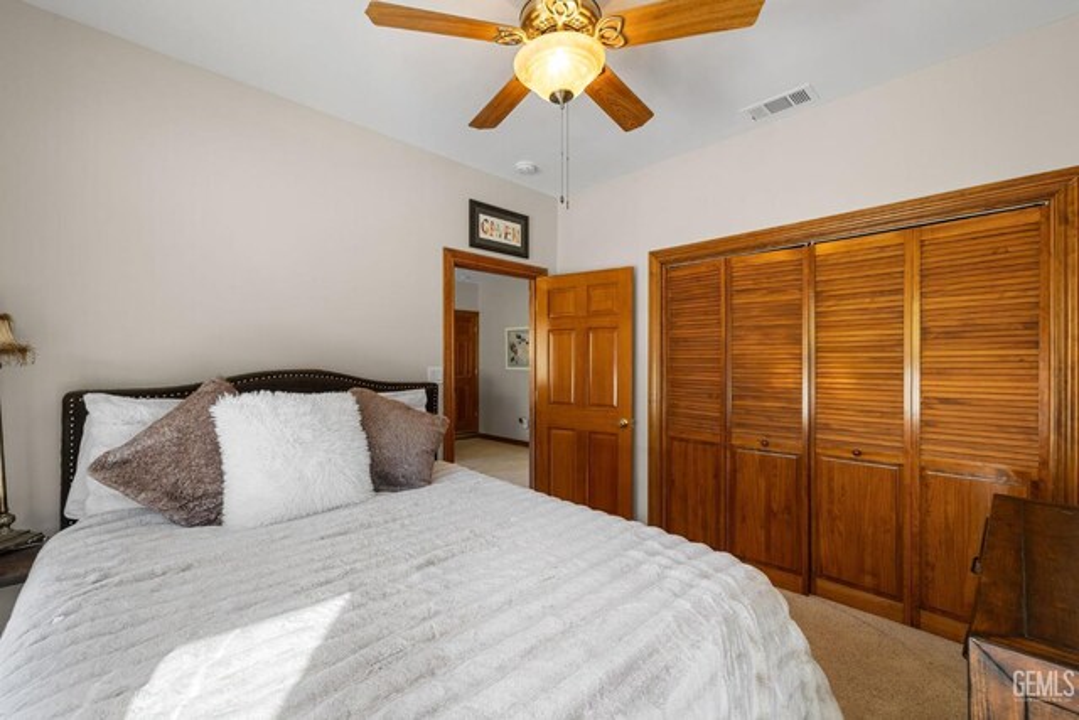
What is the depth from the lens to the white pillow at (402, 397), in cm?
247.3
